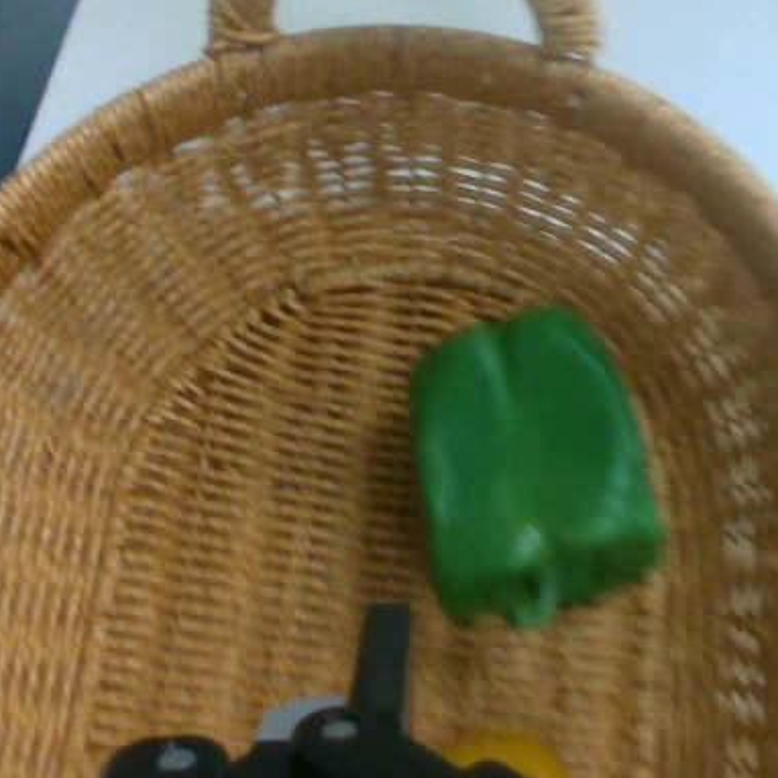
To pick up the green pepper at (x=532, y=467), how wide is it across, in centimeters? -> around 5.9 cm
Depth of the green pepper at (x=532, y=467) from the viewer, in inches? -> around 12.5 in
